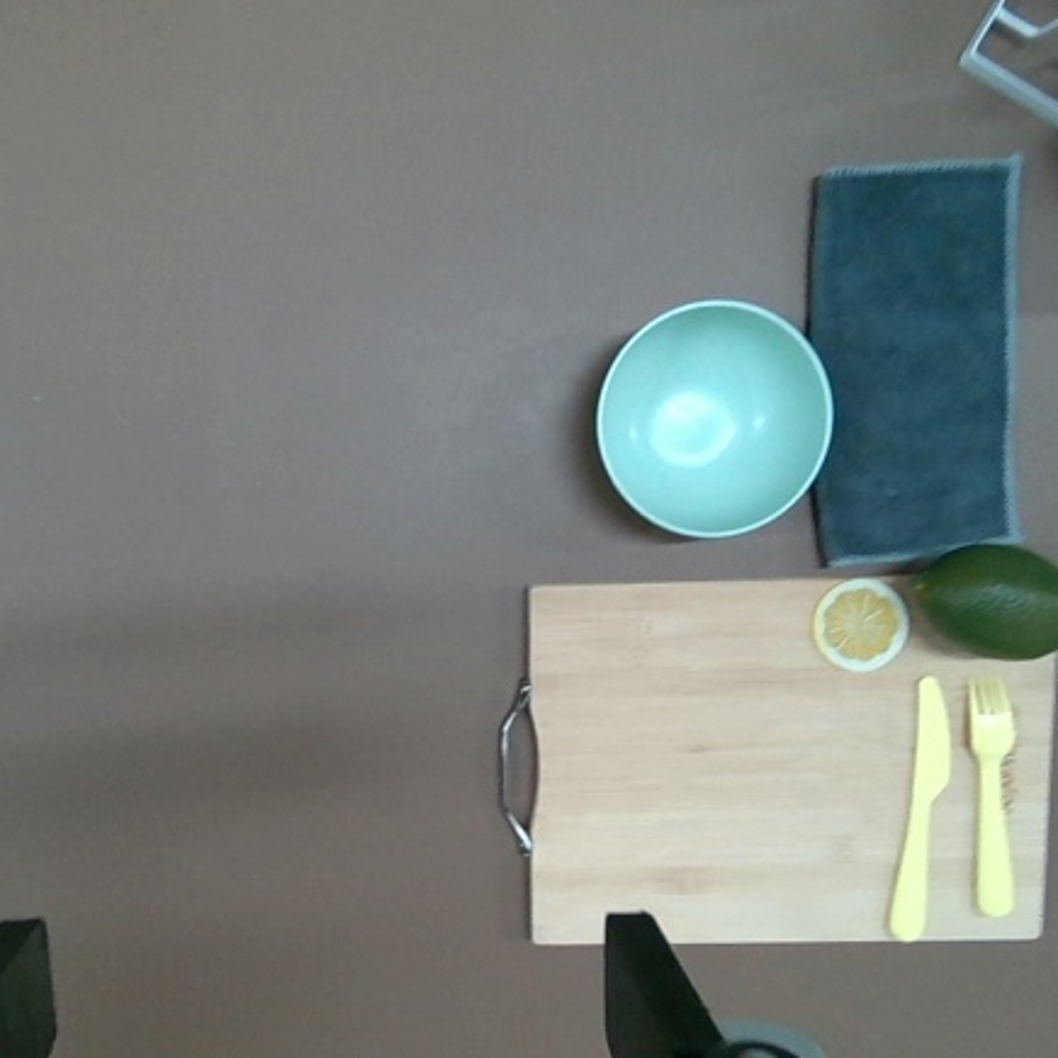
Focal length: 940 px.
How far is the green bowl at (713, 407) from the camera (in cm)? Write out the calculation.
Physical size ≈ 13.4 cm
Opposite edges: (597, 419), (833, 419)
Size in pixels = 833 - 597 = 236 px
Depth = focal length * physical size / size in pixels = 940 * 13.4 / 236 = 53.4 cm
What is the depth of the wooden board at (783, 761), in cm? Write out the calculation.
Physical size ≈ 32.5 cm
Opposite edges: (538, 761), (1049, 761)
Size in pixels = 1049 - 538 = 511 px
Depth = focal length * physical size / size in pixels = 940 * 32.5 / 511 = 59.8 cm
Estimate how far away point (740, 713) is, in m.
0.595
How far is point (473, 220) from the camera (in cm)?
57.3
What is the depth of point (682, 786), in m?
0.601
